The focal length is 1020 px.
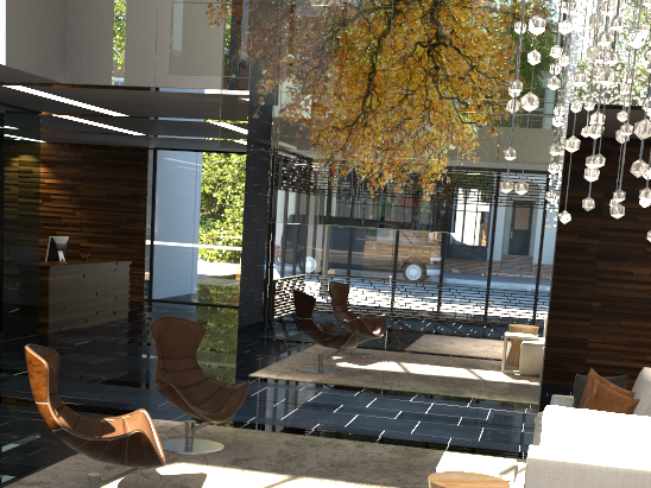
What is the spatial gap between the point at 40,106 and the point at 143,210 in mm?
6834

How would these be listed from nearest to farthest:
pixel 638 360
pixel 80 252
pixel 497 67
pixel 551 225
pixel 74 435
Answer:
pixel 74 435, pixel 497 67, pixel 551 225, pixel 638 360, pixel 80 252

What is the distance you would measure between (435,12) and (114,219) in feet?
39.5

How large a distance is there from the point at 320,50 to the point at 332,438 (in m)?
3.07

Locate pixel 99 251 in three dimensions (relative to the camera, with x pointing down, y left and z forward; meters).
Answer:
(0.16, 4.22, 19.29)

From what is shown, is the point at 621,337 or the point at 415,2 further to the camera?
the point at 621,337

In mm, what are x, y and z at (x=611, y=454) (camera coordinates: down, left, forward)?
(1008, -1376, 4841)

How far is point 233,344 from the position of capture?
1354 centimetres

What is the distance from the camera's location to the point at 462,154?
8.19 metres

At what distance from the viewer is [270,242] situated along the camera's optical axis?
949cm

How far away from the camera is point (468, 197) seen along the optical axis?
29.8ft

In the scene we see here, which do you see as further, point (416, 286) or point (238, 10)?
point (416, 286)

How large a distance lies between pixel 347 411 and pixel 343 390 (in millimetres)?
214

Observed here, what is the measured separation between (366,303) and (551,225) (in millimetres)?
1754

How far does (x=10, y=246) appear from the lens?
1249 cm

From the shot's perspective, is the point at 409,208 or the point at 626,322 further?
the point at 626,322

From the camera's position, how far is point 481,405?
9.08m

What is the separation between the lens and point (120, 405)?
8.84m

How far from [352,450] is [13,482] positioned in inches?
101

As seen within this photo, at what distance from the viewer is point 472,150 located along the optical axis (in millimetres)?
8172

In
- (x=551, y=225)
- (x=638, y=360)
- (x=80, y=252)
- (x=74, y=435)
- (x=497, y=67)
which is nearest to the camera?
(x=74, y=435)

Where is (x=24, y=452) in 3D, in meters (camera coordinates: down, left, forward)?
(1.43, 2.07, 6.90)

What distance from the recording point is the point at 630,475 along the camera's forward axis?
4647 millimetres
